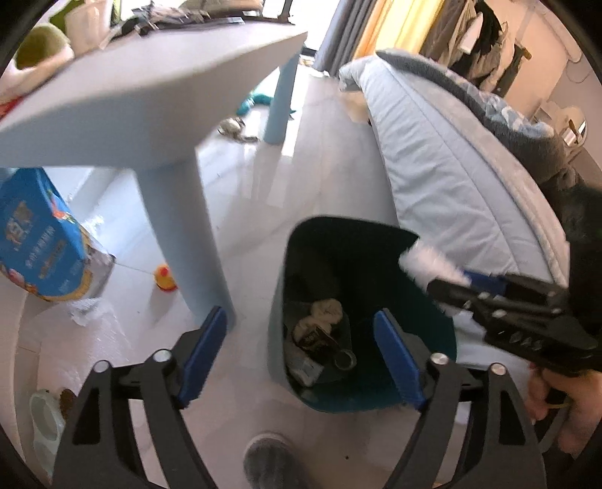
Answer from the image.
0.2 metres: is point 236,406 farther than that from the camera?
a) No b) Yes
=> b
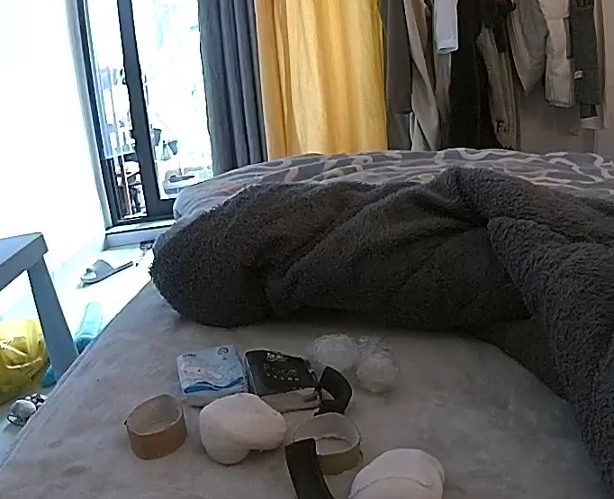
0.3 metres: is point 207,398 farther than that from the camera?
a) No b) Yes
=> b
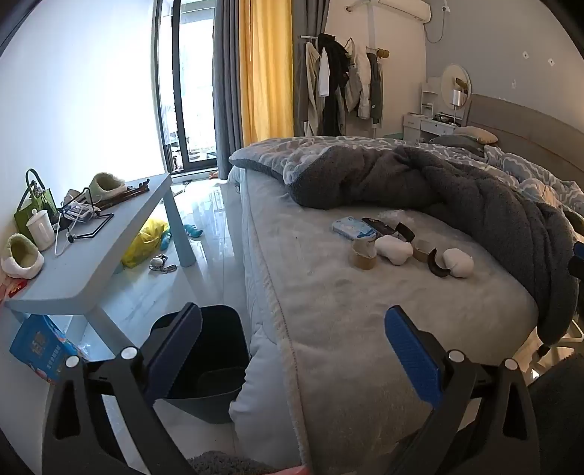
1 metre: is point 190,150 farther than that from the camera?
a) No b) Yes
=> b
